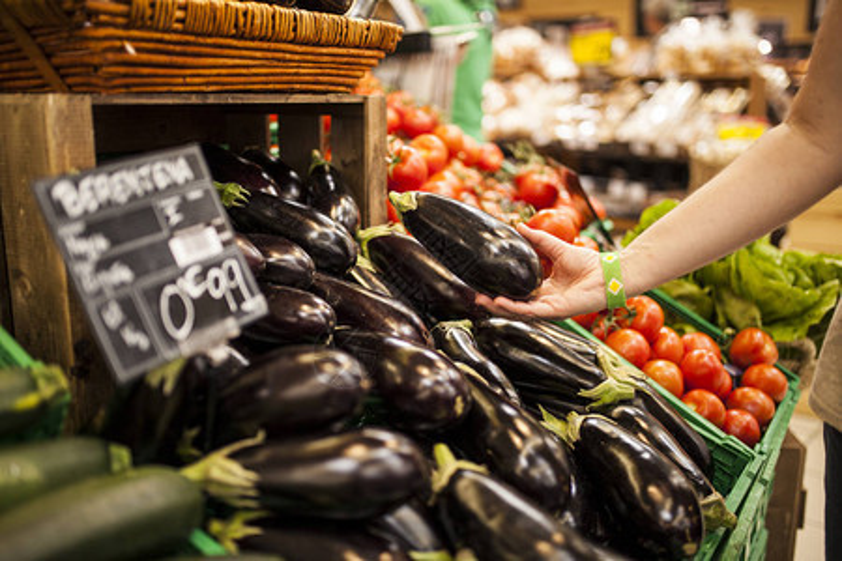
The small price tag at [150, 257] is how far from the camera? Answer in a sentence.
From where the picture was taken, the small price tag at [150, 257] is about 82.8 cm away.
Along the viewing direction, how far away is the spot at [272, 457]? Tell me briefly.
The depth of the spot at [272, 457] is 83.1 cm.
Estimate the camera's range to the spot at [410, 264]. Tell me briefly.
The depth of the spot at [410, 264] is 114.6 cm.
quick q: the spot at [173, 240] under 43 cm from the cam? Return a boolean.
False
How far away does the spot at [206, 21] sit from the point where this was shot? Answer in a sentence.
The estimated depth of the spot at [206, 21] from the camera is 95.5 cm.
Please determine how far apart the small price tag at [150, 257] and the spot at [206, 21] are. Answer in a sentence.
The distance separating the small price tag at [150, 257] and the spot at [206, 21] is roughly 25.6 cm.
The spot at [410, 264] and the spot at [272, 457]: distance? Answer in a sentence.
The real-world distance between the spot at [410, 264] and the spot at [272, 457] is approximately 37.0 cm.
